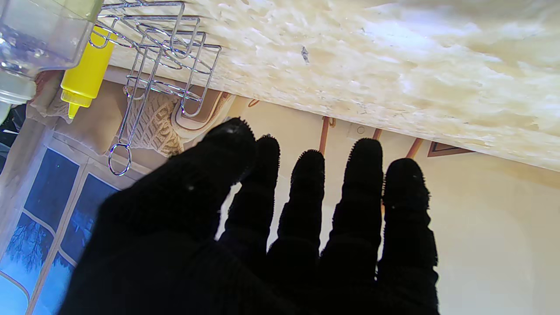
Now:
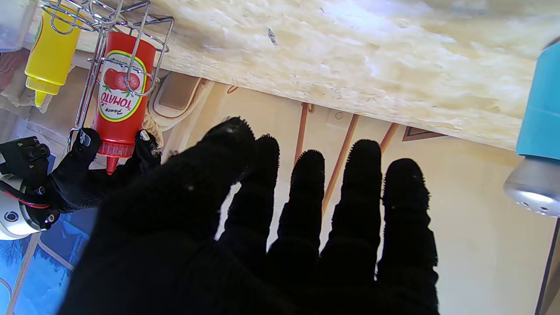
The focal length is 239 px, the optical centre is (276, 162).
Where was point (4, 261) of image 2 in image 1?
[24, 268]
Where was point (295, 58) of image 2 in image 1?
[325, 75]
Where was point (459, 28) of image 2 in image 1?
[507, 48]
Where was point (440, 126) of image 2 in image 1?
[469, 142]
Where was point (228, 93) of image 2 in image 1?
[249, 107]
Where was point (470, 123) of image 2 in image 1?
[503, 140]
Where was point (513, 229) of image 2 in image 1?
[549, 251]
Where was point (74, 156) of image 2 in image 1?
moved
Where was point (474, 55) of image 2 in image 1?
[519, 74]
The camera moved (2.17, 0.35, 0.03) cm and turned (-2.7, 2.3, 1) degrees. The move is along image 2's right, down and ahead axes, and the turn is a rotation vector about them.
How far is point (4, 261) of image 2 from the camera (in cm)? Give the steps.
In image 1: (24, 268)
Lens distortion: too large to triangulate
Depth ≈ 69.8 cm
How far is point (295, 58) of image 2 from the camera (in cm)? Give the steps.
In image 1: (325, 75)
Lens distortion: small
With the camera's turn undone = (325, 75) rotated by (2.7, -2.3, -1) degrees = (314, 62)
Parallax in x = 314 - 295 = 19 px
Pixels from centre = 314 - 276 = 38 px
Depth = (focal length * move right - pixels from centre * move ahead) / parallax = (239 * 2.17 - 38 * 0.03) / 19 = (518.63 - 1.14) / 19 = 517.49 / 19 = 27.2 cm
